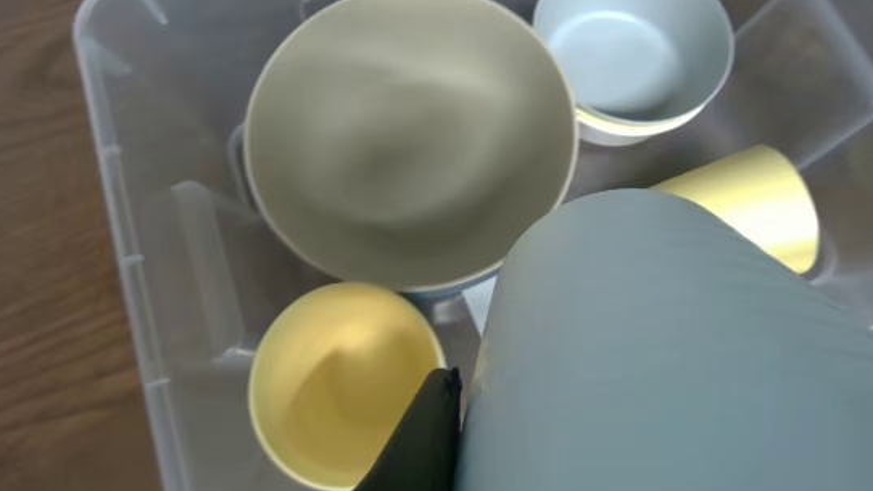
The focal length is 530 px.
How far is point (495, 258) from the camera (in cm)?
26.2
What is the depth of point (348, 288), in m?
0.220
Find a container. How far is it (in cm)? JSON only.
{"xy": [846, 90], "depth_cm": 31.1}
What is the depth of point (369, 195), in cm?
33.4
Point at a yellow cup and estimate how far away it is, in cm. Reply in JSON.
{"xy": [348, 351], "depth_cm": 22.4}
